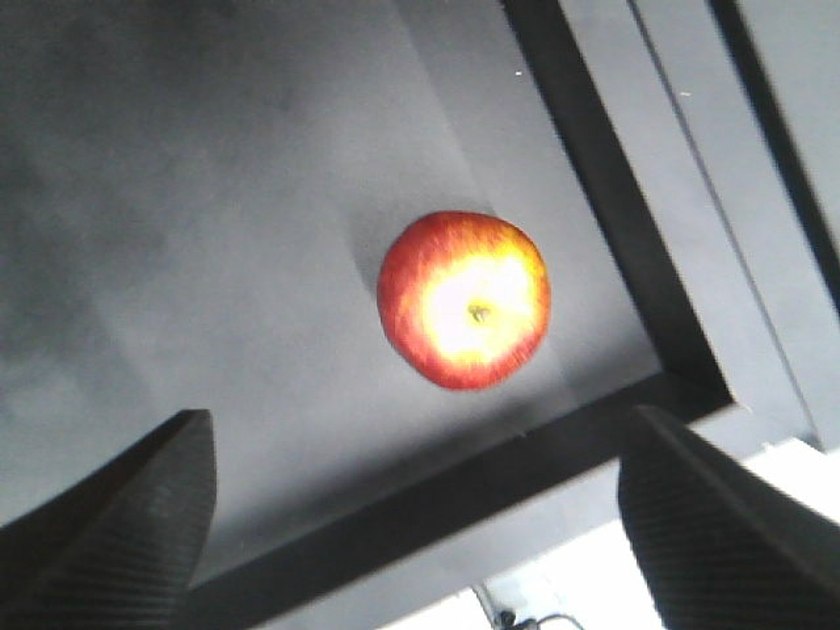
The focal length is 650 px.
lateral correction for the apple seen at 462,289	Right 0.018 meters
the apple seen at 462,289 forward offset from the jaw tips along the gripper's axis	0.121 meters
